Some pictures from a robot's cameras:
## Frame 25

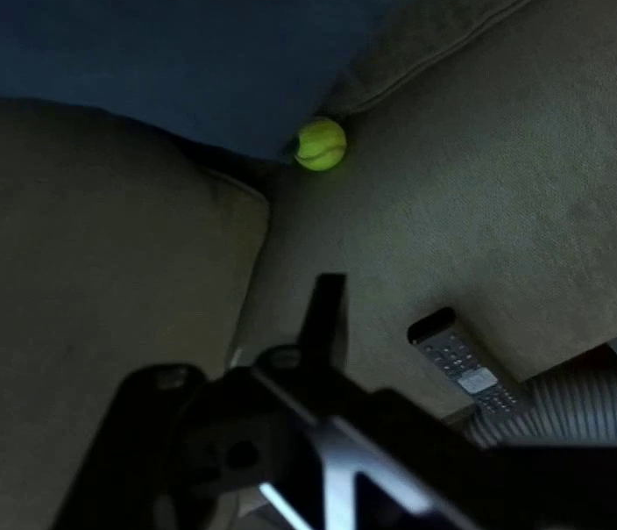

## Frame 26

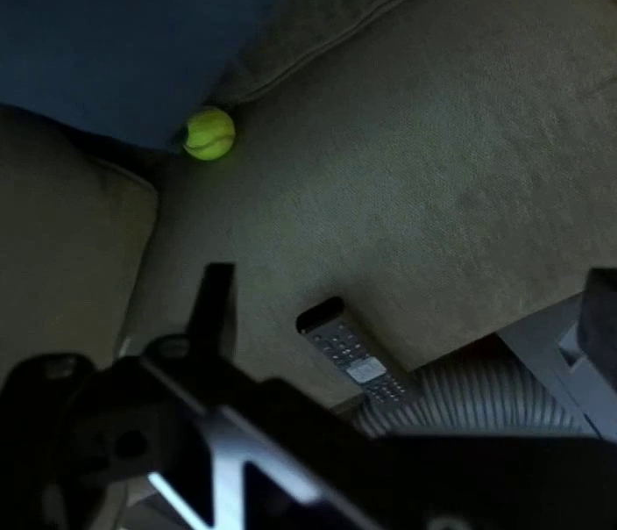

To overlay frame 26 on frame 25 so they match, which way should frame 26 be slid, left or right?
Right.
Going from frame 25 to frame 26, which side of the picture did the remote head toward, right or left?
Left.
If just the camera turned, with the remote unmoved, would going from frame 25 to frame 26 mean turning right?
Yes.
